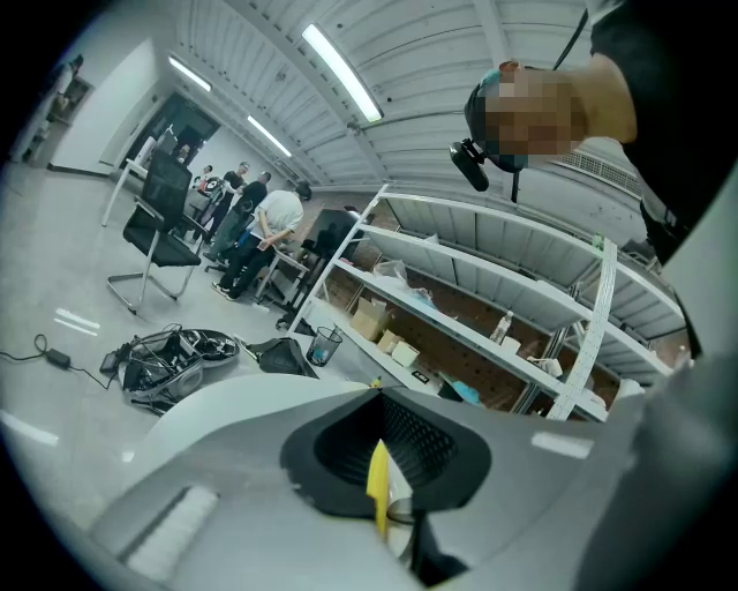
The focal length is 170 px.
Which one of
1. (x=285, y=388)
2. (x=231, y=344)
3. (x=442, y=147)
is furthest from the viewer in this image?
(x=442, y=147)

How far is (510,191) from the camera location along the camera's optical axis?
1.377m

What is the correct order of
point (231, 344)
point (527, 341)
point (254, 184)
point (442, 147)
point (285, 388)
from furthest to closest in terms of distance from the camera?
point (254, 184) > point (442, 147) > point (527, 341) > point (231, 344) > point (285, 388)

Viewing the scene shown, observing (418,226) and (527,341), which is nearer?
(527,341)

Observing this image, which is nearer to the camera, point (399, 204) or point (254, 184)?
point (399, 204)

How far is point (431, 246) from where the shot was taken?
3.690ft

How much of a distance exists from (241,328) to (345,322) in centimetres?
95.8

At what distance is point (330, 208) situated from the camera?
10.478ft

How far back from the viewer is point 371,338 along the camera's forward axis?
1.216 m

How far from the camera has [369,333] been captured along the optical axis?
1.213 m

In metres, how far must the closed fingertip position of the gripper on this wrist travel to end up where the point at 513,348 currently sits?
0.970

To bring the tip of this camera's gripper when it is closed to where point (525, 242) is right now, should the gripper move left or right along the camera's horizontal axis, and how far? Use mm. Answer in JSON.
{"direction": "right", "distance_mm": 1111}

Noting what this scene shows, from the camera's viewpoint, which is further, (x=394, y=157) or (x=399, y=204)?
(x=394, y=157)

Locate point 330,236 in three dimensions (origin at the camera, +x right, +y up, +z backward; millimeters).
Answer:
(-544, 816, -2111)

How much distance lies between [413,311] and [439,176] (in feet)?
6.507

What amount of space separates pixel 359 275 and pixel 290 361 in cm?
87.3

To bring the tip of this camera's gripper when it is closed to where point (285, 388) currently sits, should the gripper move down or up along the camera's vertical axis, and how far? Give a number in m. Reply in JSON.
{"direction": "down", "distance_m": 0.101}

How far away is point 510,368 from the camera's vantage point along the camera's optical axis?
42.39 inches

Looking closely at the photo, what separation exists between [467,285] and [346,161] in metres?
3.173

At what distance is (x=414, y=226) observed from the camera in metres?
1.859

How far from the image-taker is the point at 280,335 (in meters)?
1.666

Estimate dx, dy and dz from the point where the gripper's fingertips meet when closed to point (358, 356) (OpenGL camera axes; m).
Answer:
(-0.165, -0.538, -1.661)

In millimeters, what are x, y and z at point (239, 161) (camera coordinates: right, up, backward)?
(-3288, 3422, -2956)

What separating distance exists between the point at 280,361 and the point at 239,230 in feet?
6.124

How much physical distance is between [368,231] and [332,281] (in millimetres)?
1071

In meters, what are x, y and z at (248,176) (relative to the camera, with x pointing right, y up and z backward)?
(-3.156, 3.146, -3.295)

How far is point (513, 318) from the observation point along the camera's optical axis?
4.059ft
